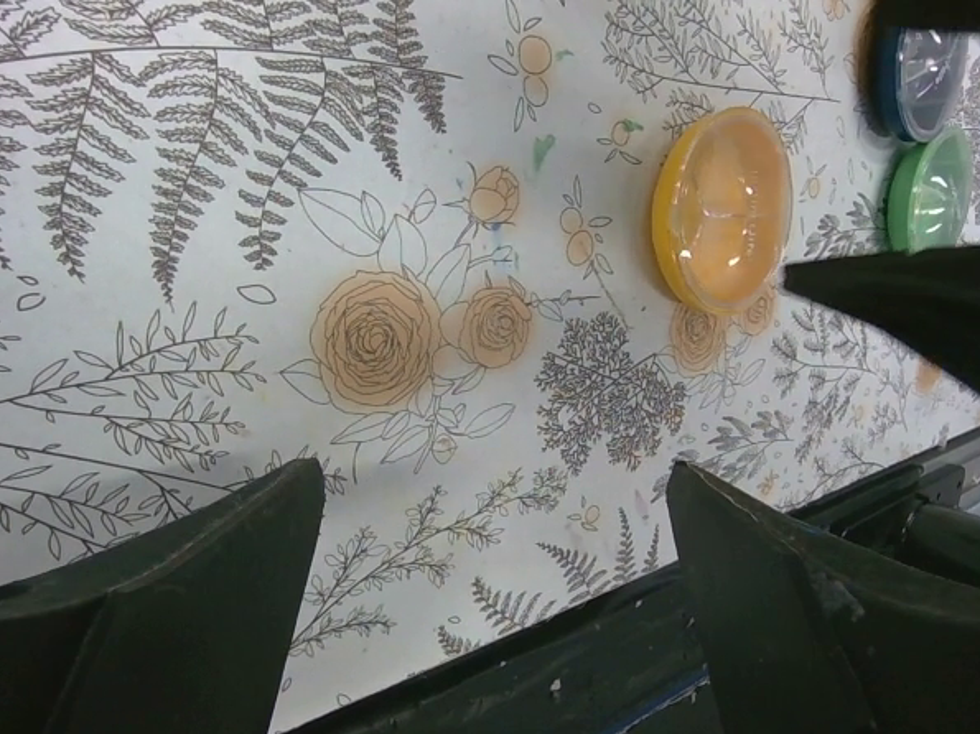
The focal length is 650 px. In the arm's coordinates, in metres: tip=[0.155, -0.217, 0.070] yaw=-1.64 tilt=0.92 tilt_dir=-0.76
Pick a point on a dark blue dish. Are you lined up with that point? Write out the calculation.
Dark blue dish: pixel (918, 74)
Spot straight below the gripper: (381, 432)
Offset right in the picture ≈ 0.279 m
Offset up in the picture ≈ 0.138 m
Picture right, in the arm's axes = (cos(yaw), sin(yaw)) = (cos(-1.64), sin(-1.64)) = (-0.069, -0.998)
Picture up, in the arm's axes = (-sin(yaw), cos(yaw)) = (0.998, -0.069)
Move = offset right × picture right + offset up × picture up = 0.279 × (-0.069, -0.998) + 0.138 × (0.998, -0.069) = (0.118, -0.288) m
New position = tip + move = (0.155, -0.217) + (0.118, -0.288) = (0.273, -0.505) m
Length of the move = √(0.118² + (-0.288)²) = 0.311 m
Lined up (within 0.02 m)? 0.311 ≥ 0.02, so no
